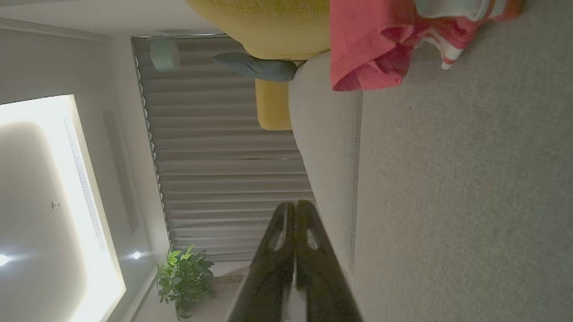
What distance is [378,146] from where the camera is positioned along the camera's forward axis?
329 millimetres

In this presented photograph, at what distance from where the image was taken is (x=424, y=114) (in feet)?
0.75

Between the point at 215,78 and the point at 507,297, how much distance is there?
393.1 cm

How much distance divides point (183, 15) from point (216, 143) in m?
1.81

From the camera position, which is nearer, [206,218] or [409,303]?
[409,303]

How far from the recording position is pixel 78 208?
2775mm

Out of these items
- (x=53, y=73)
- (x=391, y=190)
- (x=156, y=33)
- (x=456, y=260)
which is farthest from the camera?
(x=156, y=33)

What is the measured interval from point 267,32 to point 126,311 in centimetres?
384.7

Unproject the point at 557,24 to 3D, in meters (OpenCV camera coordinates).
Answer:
(0.112, -0.057, 0.124)

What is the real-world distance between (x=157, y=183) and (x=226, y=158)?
0.95 meters

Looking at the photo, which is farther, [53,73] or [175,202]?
[175,202]

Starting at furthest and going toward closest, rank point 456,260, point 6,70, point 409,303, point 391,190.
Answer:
1. point 6,70
2. point 391,190
3. point 409,303
4. point 456,260

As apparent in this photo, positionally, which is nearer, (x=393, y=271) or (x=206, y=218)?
(x=393, y=271)

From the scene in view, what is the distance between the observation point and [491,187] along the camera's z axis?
162mm

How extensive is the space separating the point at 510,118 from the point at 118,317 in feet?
13.54

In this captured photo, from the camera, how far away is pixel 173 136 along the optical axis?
155.92 inches

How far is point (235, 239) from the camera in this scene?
14.361ft

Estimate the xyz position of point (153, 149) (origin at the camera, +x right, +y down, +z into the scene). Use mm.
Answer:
(-1700, -140, 3988)

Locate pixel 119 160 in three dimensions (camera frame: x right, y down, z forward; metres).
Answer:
(-2.003, -0.004, 3.719)

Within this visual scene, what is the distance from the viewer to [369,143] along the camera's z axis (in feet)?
1.21

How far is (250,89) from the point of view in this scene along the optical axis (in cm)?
385.3

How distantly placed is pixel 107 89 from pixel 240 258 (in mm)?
2762

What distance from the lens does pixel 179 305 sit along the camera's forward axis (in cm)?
344.2
